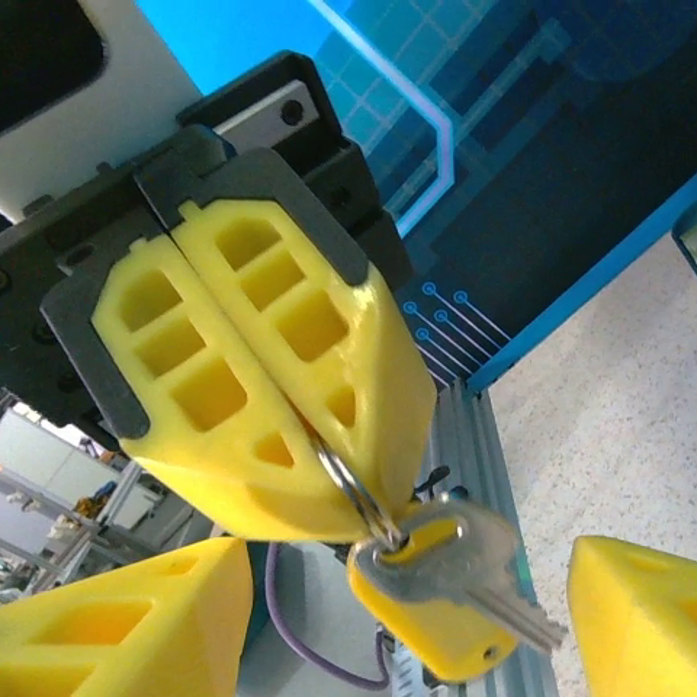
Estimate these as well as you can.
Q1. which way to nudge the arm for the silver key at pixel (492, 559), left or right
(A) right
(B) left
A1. A

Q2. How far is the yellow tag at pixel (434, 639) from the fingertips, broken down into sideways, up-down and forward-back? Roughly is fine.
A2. Right 5 mm, down 16 mm, back 1 mm

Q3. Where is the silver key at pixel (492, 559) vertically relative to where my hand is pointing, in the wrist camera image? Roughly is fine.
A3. Up 5 mm

